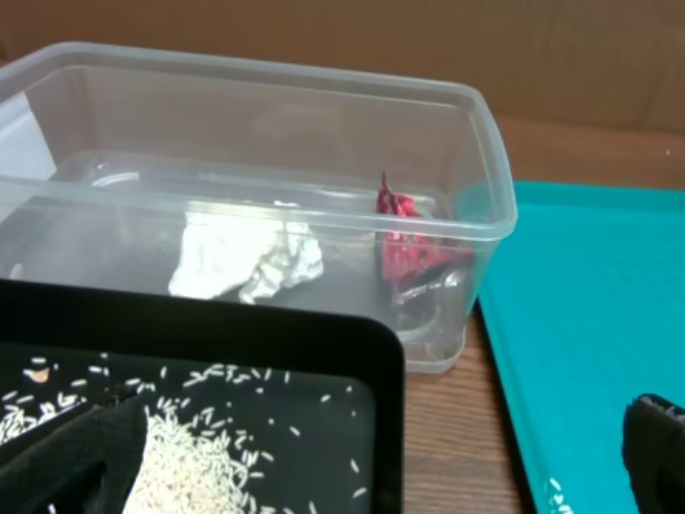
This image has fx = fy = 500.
[request] left/right distance from the fingertips to the black tray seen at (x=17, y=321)
(Unit: m) Count right as positive.
[reply] -0.199
[request] How far forward along the approach axis does the black tray sit relative to the gripper's fingertips (m)?
[reply] 0.148
